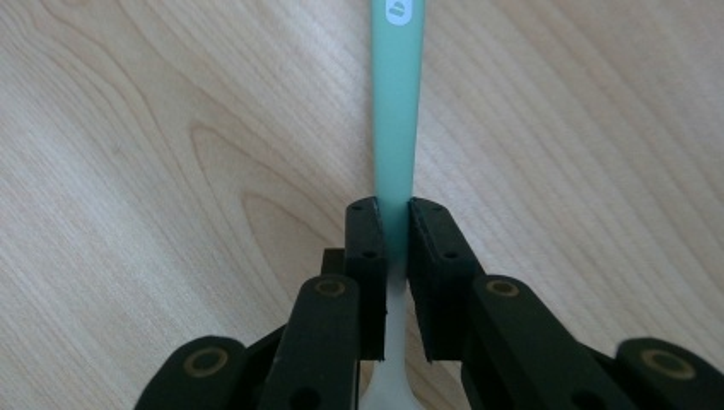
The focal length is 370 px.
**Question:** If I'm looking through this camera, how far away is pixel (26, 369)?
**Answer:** Roughly 0.123 m

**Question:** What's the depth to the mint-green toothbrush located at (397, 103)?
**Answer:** Roughly 0.087 m

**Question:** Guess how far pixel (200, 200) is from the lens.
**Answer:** Roughly 0.122 m

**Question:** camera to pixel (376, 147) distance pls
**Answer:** Roughly 0.094 m

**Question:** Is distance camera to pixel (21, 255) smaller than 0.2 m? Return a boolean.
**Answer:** True

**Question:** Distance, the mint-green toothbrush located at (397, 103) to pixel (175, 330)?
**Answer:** Roughly 0.104 m

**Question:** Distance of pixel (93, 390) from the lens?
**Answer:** Roughly 0.124 m

